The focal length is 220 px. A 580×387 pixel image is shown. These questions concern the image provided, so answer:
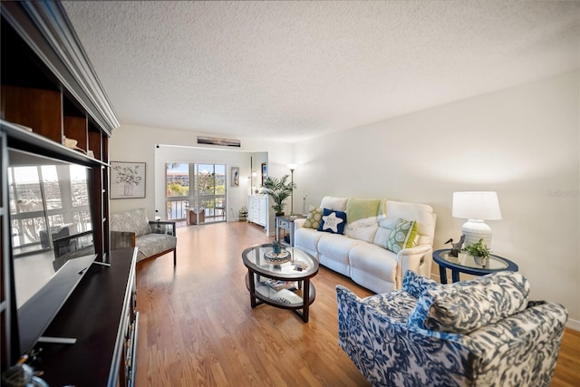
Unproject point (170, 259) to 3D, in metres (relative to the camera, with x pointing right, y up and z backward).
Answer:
(-2.03, -1.13, -3.67)

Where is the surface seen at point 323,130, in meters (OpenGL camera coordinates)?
(0.63, 1.21, -4.13)

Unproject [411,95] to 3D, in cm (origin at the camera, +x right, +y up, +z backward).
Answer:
(138, 111, -245)

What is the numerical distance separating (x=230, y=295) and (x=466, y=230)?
263 cm

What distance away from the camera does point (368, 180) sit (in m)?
3.74

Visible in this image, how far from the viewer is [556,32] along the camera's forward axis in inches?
56.5

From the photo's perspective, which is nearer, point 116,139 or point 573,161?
point 573,161

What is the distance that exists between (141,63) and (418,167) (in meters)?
3.35

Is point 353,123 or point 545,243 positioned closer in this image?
point 545,243

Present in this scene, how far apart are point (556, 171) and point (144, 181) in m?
5.39

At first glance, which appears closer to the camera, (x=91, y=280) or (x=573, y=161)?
(x=91, y=280)

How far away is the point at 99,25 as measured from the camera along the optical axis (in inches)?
52.1

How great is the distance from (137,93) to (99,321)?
2255 mm

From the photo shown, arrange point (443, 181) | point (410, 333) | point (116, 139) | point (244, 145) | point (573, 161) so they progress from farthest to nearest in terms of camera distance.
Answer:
point (244, 145) → point (116, 139) → point (443, 181) → point (573, 161) → point (410, 333)

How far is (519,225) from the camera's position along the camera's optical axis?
2221 mm

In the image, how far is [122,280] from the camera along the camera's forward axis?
4.98 feet

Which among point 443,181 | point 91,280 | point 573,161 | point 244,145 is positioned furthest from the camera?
point 244,145

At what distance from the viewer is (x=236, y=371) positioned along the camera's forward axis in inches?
61.0

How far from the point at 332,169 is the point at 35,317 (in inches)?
165

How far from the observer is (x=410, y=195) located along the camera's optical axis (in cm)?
315

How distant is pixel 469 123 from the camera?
100.0 inches

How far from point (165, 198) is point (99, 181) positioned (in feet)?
17.4

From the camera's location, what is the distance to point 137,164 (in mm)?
3760
